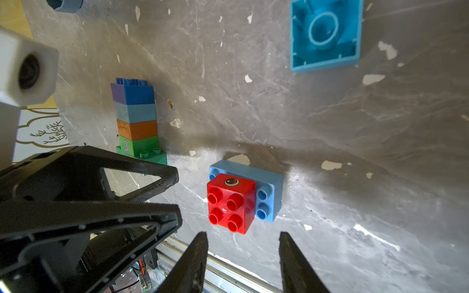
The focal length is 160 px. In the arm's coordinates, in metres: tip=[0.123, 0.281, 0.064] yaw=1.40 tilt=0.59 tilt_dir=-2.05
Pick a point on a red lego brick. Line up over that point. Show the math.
Red lego brick: at (230, 203)
Spot straight below the gripper: (267, 206)
Gap right in the image ≈ -0.019 m
Gap up in the image ≈ 0.006 m
Image right, in the arm's axes = (cos(yaw), sin(yaw)) = (cos(1.40), sin(1.40)) = (0.170, 0.985)
Image up, in the arm's axes = (-sin(yaw), cos(yaw)) = (-0.985, 0.170)
Move = gap right × image right + gap up × image up = -0.019 × (0.170, 0.985) + 0.006 × (-0.985, 0.170) = (-0.009, -0.018) m
New position = tip + move = (0.123, 0.281) + (-0.009, -0.018) = (0.114, 0.263) m
Distance to move = √((-0.009)² + (-0.018)²) = 0.02012 m
Lined up to begin with (within 0.02 m)? 0.02012 ≥ 0.02, so no
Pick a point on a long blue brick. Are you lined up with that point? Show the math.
Long blue brick: at (269, 192)
Spot straight below the gripper: (267, 206)
Gap right in the image ≈ 0.001 m
Gap up in the image ≈ 0.011 m
Image right, in the arm's axes = (cos(yaw), sin(yaw)) = (cos(1.40), sin(1.40)) = (0.170, 0.985)
Image up, in the arm's axes = (-sin(yaw), cos(yaw)) = (-0.985, 0.170)
Move = gap right × image right + gap up × image up = 0.001 × (0.170, 0.985) + 0.011 × (-0.985, 0.170) = (-0.011, 0.003) m
New position = tip + move = (0.123, 0.281) + (-0.011, 0.003) = (0.112, 0.284) m
Distance to move = √((-0.011)² + 0.003²) = 0.011 m
Lined up (within 0.02 m)? 0.011 < 0.02, so yes
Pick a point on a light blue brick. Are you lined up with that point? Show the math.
Light blue brick: at (325, 35)
Spot straight below the gripper: (267, 206)
Gap right in the image ≈ 0.026 m
Gap up in the image ≈ 0.103 m
Image right, in the arm's axes = (cos(yaw), sin(yaw)) = (cos(1.40), sin(1.40)) = (0.170, 0.985)
Image up, in the arm's axes = (-sin(yaw), cos(yaw)) = (-0.985, 0.170)
Move = gap right × image right + gap up × image up = 0.026 × (0.170, 0.985) + 0.103 × (-0.985, 0.170) = (-0.097, 0.043) m
New position = tip + move = (0.123, 0.281) + (-0.097, 0.043) = (0.026, 0.324) m
Distance to move = √((-0.097)² + 0.043²) = 0.106 m
Lined up (within 0.02 m)? 0.106 ≥ 0.02, so no
